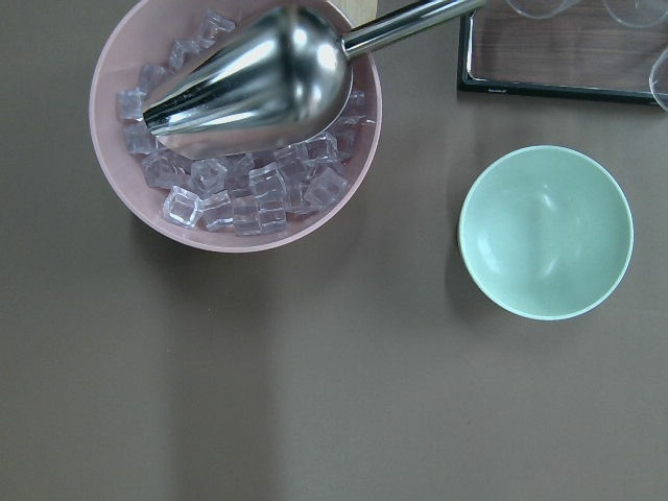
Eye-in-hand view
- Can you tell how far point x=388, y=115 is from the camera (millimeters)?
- Close to 427 millimeters.
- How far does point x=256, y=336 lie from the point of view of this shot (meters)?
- It's roughly 0.413 meters from the lens.
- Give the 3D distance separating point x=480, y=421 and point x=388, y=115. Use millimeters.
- I'd say 277 millimeters.
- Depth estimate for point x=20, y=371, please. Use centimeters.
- The depth is 40.8 centimeters.
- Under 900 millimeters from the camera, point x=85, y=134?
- yes
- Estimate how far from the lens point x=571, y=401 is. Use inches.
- 16.3 inches.
